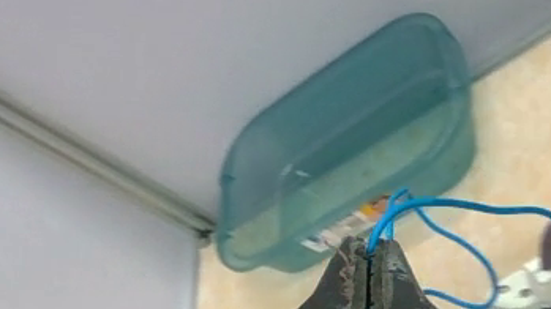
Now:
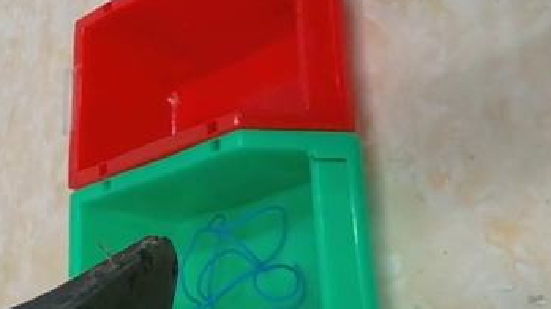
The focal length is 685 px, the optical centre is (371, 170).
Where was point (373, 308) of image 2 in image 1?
out of view
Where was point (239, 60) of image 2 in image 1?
out of view
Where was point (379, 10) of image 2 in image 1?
out of view
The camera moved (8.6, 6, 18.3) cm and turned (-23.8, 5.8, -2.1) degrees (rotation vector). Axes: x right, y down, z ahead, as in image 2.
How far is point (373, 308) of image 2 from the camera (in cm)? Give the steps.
Same point in image 1: out of view, so can't triangulate
Estimated depth ≈ 34.7 cm
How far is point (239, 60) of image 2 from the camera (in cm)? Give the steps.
Same point in image 1: out of view, so can't triangulate
Estimated depth ≈ 47.5 cm
